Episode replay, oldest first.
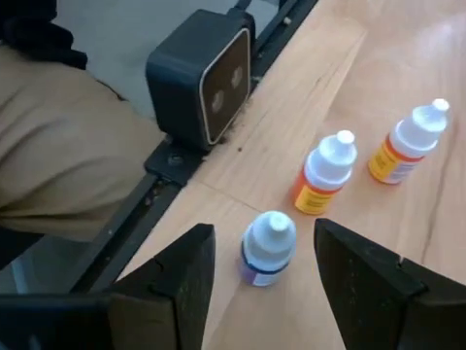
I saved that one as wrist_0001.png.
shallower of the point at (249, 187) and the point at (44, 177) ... the point at (249, 187)
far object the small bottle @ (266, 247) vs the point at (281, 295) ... the point at (281, 295)
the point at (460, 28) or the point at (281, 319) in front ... the point at (281, 319)
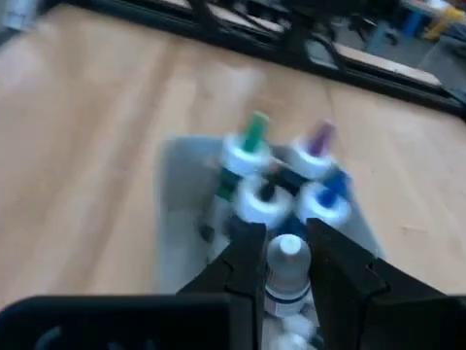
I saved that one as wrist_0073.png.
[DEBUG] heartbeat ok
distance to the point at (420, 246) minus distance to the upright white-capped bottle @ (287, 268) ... 22.3cm
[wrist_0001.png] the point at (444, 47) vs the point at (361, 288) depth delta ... 13.9cm
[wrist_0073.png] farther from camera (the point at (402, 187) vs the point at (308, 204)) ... the point at (402, 187)
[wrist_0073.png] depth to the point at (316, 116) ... 44.1cm
